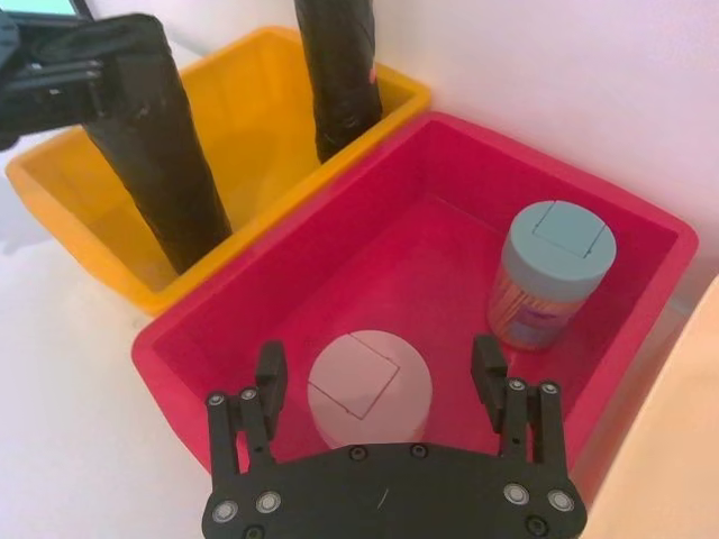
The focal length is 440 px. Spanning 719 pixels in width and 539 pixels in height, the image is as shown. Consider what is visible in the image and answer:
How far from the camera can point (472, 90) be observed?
0.299 m

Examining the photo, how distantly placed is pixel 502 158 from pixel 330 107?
4.58 inches

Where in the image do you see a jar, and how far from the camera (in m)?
[370,395], 0.170 m

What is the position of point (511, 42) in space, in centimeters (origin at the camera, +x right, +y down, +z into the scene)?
(8.9, -13.5, 26.0)

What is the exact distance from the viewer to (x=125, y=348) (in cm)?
28.5

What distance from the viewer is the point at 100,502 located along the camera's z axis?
23.9 cm

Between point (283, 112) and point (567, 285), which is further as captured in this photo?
point (283, 112)

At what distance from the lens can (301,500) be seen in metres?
0.103

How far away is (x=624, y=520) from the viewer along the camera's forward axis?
21.7 centimetres

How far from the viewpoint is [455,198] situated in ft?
1.075

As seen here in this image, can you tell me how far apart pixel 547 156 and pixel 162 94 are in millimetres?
219

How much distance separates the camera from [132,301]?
0.731 ft

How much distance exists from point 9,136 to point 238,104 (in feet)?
0.815

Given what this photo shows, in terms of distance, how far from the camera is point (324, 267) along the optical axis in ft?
0.955

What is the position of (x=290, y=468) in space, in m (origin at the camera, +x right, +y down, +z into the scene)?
(-0.018, 0.050, 0.111)

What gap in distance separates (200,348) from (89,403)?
9.6 cm

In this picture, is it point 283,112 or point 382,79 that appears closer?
point 382,79

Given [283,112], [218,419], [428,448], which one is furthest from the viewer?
[283,112]
